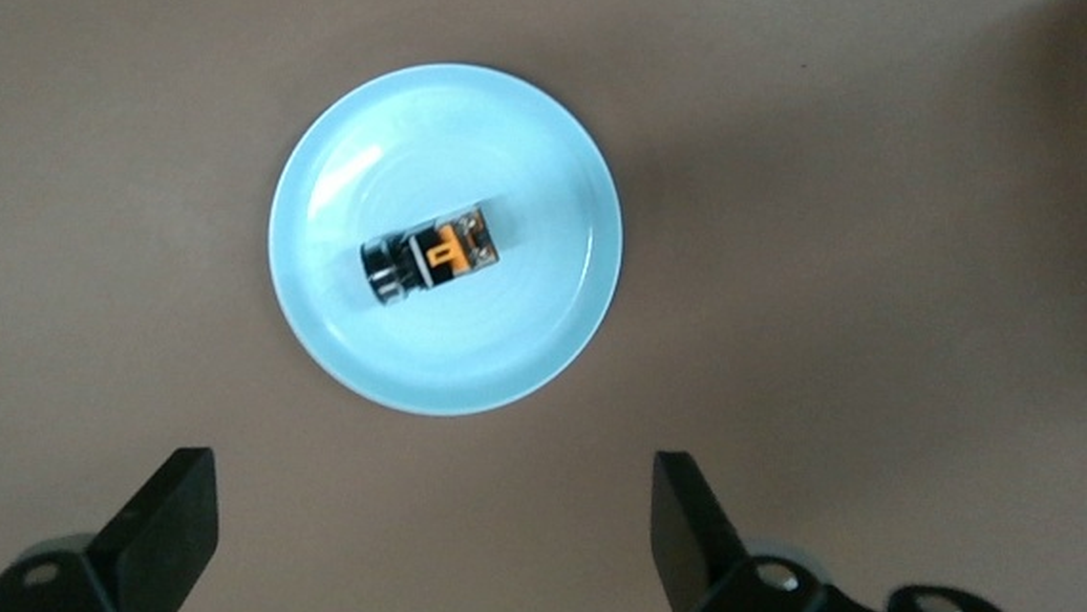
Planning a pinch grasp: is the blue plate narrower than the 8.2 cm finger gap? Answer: nope
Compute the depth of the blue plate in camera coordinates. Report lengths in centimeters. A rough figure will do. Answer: 40
